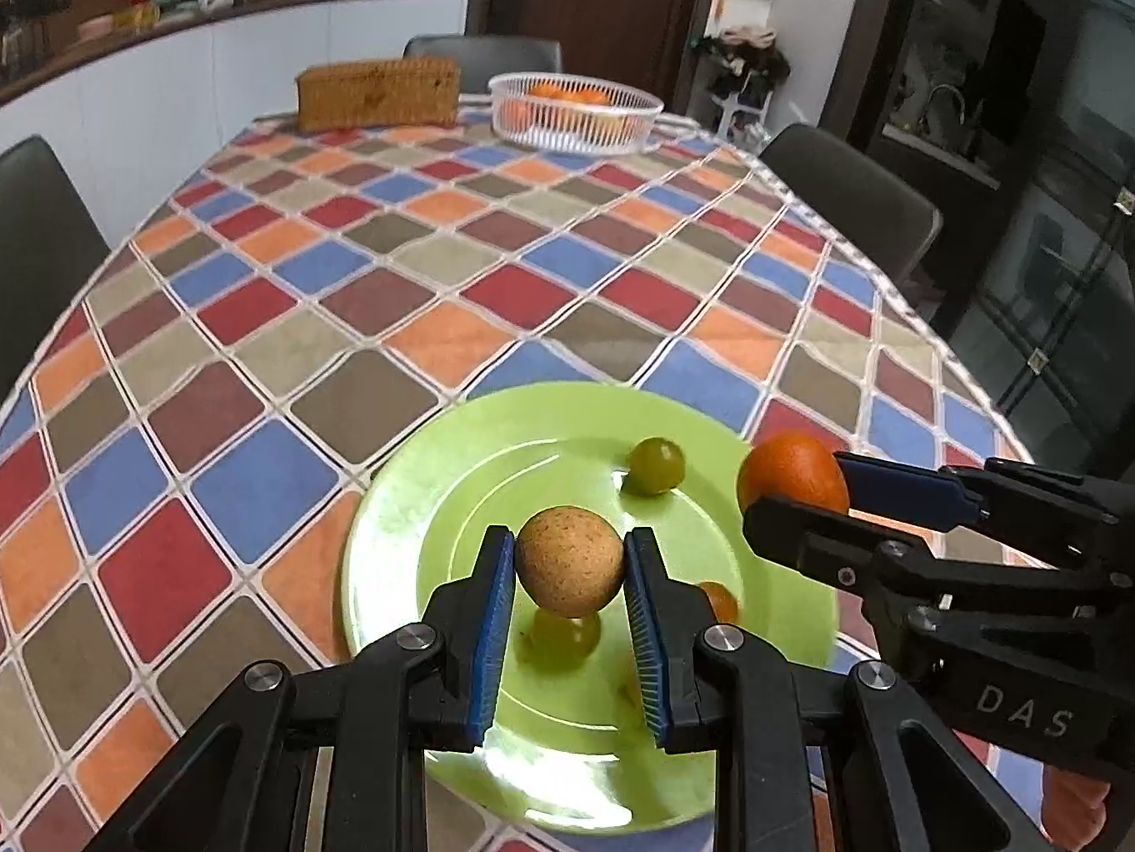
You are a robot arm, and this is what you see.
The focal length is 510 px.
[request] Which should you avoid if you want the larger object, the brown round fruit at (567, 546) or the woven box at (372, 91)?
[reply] the brown round fruit
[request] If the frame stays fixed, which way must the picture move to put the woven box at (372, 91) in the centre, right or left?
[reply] right
